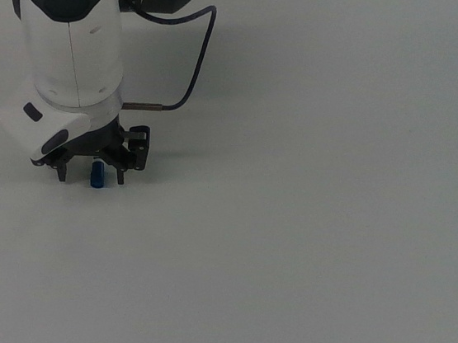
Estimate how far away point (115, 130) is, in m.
0.779
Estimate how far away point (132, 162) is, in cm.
85.8
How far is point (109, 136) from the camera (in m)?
0.772
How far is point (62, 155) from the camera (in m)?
0.827
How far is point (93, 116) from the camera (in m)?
0.705
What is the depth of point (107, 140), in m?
0.775
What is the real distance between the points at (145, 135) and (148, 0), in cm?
17.6
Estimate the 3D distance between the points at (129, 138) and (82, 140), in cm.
7.4
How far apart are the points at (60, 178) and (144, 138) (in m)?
0.138
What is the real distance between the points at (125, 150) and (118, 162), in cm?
2.8
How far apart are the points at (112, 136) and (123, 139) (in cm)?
3.2
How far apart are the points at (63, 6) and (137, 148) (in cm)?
26.0
